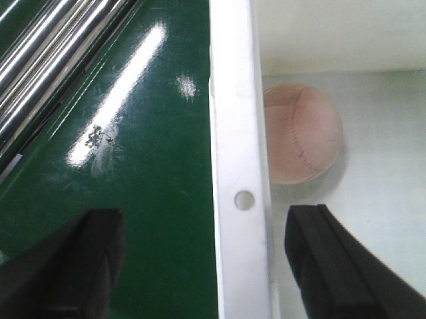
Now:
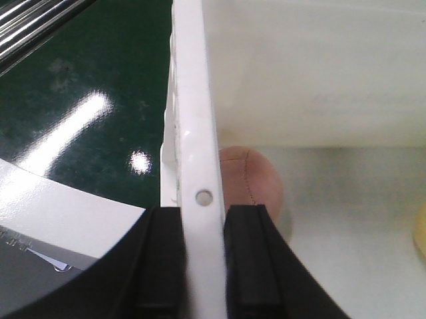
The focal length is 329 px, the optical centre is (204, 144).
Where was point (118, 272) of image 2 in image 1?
on the gripper
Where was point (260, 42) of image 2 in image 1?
out of view
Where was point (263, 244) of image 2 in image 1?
on the gripper
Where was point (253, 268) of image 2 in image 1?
on the gripper
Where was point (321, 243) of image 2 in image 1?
[386, 189]
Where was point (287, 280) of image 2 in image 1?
on the gripper
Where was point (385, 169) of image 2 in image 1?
out of view
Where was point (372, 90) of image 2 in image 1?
out of view
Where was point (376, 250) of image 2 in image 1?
out of view
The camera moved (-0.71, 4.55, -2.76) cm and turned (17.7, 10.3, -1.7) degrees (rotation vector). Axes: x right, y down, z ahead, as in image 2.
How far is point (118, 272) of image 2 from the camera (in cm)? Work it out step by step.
Same point in image 1: it moves with the camera, so can't triangulate
Estimated depth ≈ 7.5 cm
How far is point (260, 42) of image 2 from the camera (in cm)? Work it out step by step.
Same point in image 1: out of view, so can't triangulate
Estimated depth ≈ 22.6 cm
